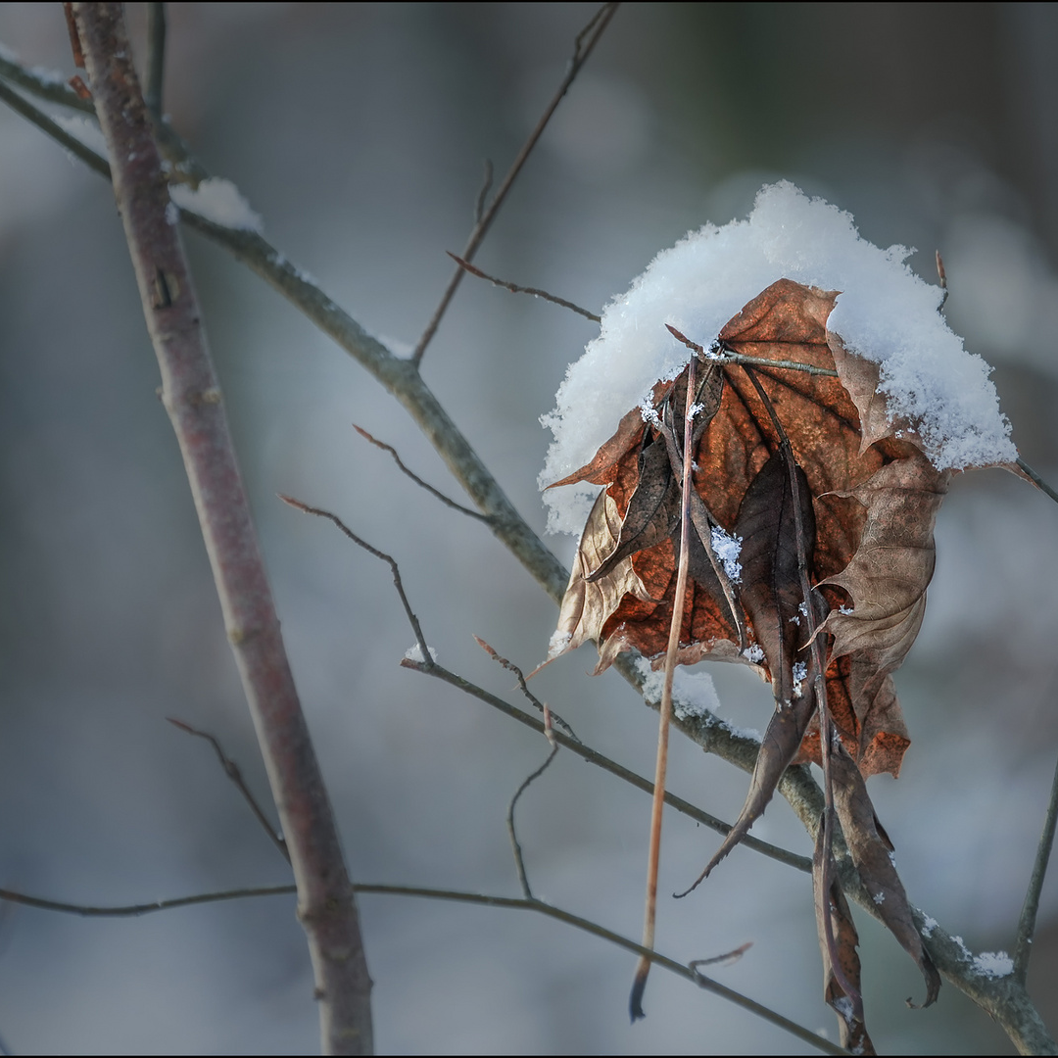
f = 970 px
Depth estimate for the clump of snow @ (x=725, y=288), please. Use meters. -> That's 0.175 meters.
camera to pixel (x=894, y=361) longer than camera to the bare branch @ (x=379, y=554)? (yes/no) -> no
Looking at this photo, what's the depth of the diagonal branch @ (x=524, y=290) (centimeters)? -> Estimated at 19.5 centimeters.
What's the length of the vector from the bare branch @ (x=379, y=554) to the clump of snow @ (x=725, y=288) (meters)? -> Around 0.087 meters, point to point.
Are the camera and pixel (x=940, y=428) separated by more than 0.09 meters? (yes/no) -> yes
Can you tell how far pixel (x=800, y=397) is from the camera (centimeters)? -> 17.9 centimeters or so.
